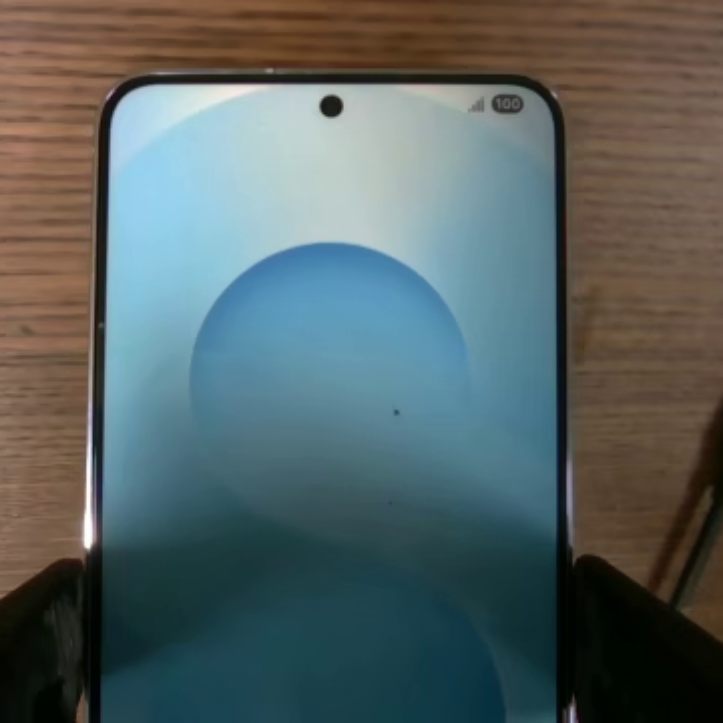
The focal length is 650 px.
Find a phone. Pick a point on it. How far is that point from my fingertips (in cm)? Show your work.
Where the fingertips would meet: pixel (322, 594), depth ≈ 9.5 cm
Phone: pixel (330, 559), depth ≈ 9.0 cm
Forward = object depth − fingertip depth = 9.0 − 9.5 = -0.5 cm
Right of the fingertips ≈ 0.1 cm
Down from the fingertips ≈ -0.7 cm
Distance = √(forward² + right² + down²) = √((-0.5)² + 0.1² + (-0.7)²) = 0.9 cm
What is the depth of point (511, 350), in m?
0.089
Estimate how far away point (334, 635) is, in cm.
9.1
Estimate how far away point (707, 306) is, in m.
0.135
